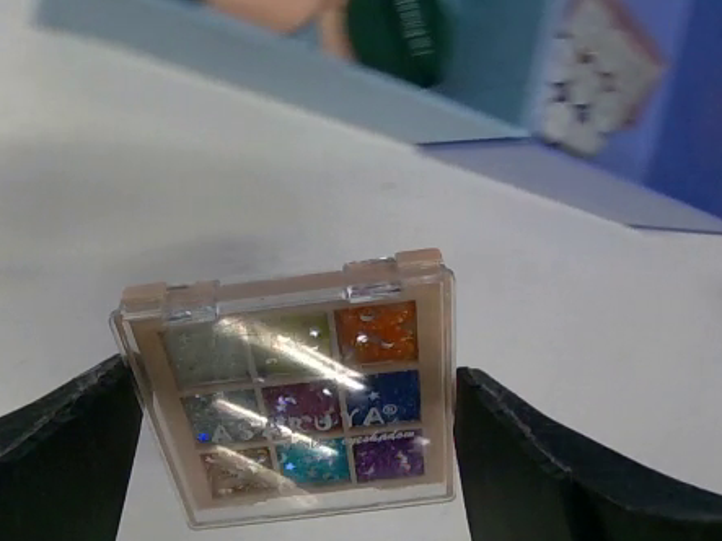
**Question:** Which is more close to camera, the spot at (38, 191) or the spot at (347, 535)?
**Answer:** spot at (38, 191)

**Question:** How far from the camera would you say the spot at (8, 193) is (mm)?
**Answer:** 219

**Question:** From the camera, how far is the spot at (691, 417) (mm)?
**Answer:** 446

